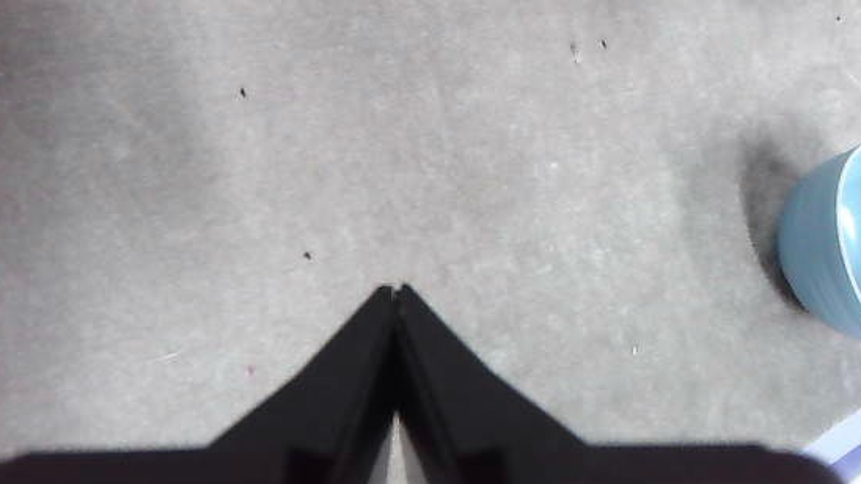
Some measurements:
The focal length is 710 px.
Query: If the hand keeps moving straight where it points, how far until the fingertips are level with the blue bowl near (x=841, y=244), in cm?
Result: 23.2 cm along the approach axis.
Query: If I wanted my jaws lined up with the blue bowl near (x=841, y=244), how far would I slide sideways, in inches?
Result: Estimate: 9.2 in right.
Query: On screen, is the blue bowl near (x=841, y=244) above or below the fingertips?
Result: In the camera image, the blue bowl near (x=841, y=244) is above the fingertips.
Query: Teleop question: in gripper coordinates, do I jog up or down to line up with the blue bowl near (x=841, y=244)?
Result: You'd move down.
